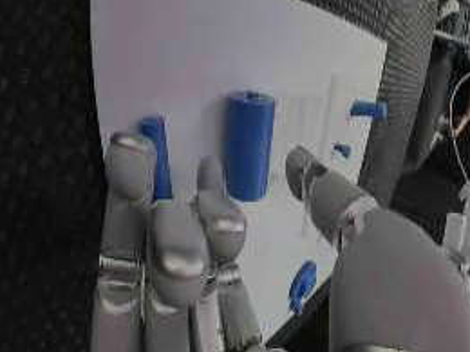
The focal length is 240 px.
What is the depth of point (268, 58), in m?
0.177
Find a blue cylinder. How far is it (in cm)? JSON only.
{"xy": [250, 118], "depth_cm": 15.1}
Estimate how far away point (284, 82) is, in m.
0.198
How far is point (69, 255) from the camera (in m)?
0.121
